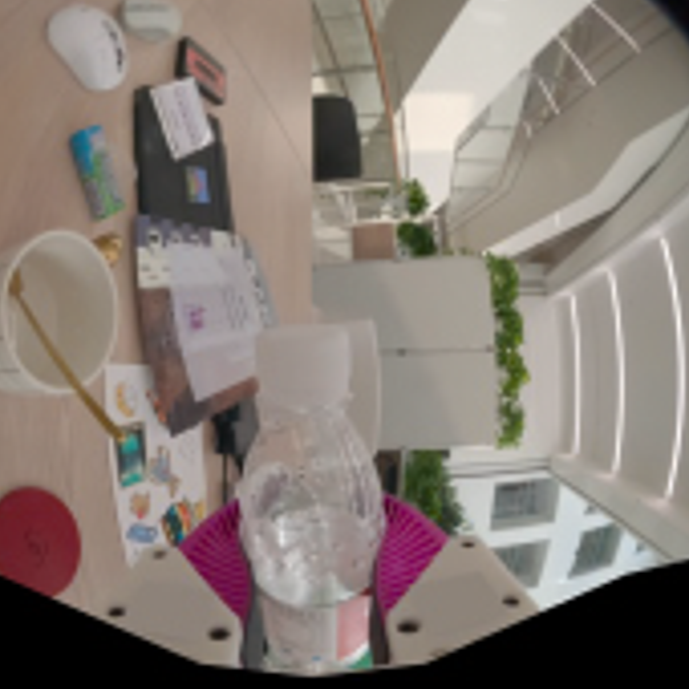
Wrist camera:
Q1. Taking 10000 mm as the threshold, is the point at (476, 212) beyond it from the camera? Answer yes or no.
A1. no

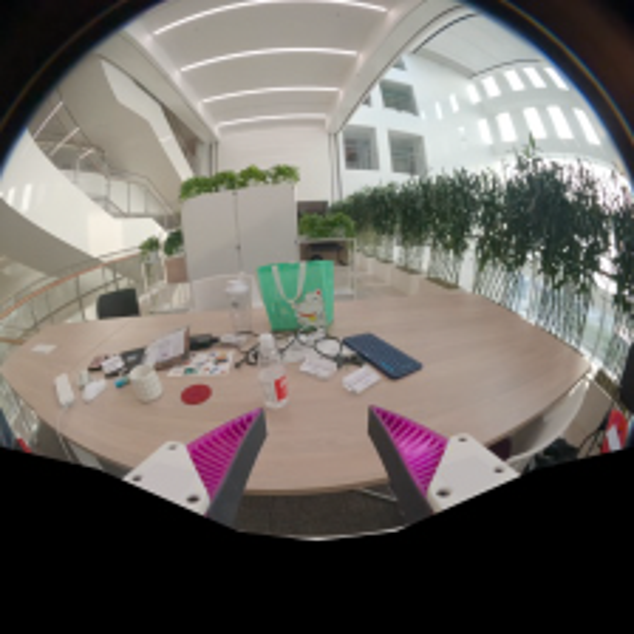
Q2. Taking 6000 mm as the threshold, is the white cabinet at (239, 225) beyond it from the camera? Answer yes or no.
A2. no

